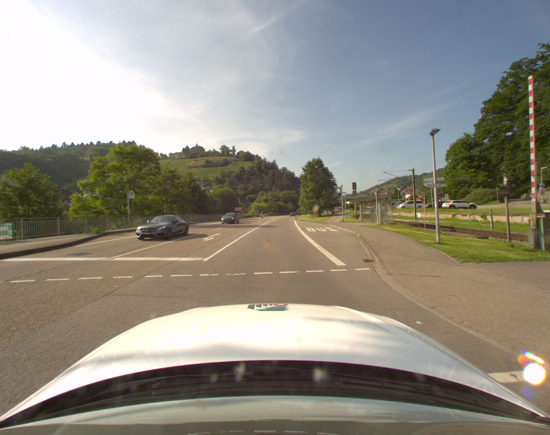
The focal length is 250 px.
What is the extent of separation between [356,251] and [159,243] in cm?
955

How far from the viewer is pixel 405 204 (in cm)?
5408

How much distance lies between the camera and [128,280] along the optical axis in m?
5.71

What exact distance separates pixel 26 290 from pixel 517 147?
9053 cm

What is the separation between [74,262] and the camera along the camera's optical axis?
7720mm

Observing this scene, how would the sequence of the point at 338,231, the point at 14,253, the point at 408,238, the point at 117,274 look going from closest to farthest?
the point at 117,274
the point at 14,253
the point at 408,238
the point at 338,231

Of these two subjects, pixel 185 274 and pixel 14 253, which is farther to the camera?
pixel 14 253

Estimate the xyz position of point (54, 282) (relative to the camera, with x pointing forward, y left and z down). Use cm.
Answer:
(538, 495, 144)

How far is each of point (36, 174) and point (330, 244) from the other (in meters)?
24.0

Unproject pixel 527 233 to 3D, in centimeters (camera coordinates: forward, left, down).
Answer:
(1768, -1714, 104)

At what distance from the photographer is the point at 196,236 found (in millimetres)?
15988

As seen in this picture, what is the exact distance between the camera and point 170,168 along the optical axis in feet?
146

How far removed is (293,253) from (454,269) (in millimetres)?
4726

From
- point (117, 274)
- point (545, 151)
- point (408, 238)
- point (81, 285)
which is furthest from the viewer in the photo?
point (545, 151)

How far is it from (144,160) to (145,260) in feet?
79.9

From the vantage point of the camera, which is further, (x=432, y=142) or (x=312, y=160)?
(x=312, y=160)

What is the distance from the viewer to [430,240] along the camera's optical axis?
37.2ft

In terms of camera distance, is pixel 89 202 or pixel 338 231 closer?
pixel 338 231

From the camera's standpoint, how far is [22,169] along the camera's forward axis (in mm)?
18895

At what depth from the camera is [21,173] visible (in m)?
18.9

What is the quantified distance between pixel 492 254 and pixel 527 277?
2854mm

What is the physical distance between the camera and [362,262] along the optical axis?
7.60 meters

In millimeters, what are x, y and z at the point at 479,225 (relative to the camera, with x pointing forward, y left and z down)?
(24552, -19444, 675)
